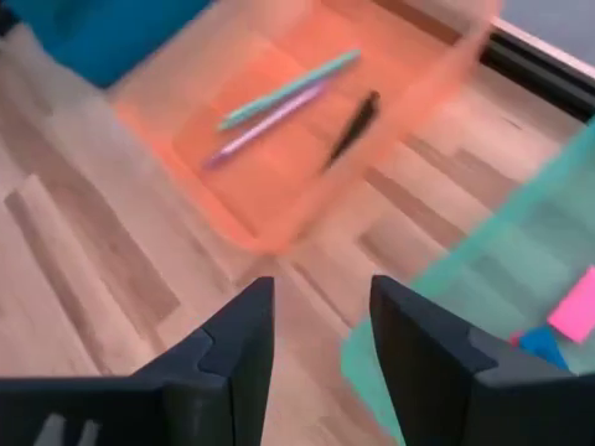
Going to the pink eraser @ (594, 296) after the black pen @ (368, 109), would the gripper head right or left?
Right.
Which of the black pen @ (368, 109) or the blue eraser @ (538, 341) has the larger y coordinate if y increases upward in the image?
The black pen.
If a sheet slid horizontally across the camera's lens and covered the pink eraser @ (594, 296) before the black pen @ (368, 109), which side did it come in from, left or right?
Right.
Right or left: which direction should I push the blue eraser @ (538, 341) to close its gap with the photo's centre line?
Left.
